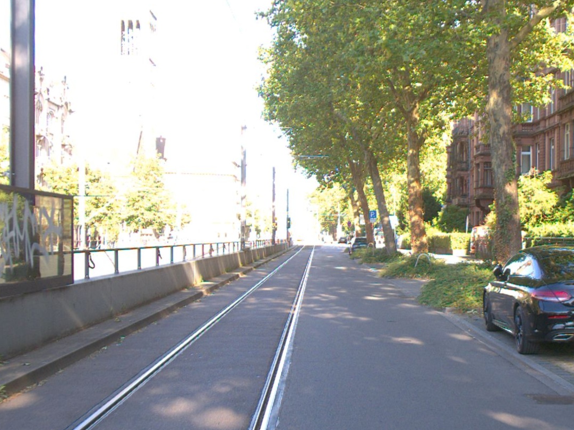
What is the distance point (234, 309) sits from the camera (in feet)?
59.9

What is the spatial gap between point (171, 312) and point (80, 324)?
462 cm

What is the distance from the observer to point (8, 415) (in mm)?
7474

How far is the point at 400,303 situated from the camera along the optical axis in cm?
2044

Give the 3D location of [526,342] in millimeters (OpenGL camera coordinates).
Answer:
(3196, -1631, -11252)

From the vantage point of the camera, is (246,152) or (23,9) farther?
(246,152)

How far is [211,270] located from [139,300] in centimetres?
1144

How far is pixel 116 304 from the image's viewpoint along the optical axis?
14.8 meters

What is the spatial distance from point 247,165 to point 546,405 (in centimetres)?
3531

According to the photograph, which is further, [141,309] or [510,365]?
[141,309]

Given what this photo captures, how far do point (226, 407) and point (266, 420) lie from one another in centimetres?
47

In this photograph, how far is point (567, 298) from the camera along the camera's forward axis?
1058 cm

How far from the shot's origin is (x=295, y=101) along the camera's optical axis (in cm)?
4939

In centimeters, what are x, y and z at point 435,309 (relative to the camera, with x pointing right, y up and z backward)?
(323, -196, -1852)

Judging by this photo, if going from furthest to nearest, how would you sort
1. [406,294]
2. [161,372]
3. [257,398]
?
[406,294] → [161,372] → [257,398]

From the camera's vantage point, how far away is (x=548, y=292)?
35.5 ft

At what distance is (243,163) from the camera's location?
42746mm

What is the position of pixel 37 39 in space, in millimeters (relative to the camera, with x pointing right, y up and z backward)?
(-3098, 2081, -10937)

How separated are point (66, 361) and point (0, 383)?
70.7 inches

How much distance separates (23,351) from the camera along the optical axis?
10.2 m

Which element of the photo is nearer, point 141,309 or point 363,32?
point 141,309

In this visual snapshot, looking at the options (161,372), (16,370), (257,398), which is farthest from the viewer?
(161,372)

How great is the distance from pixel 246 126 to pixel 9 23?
1260 inches
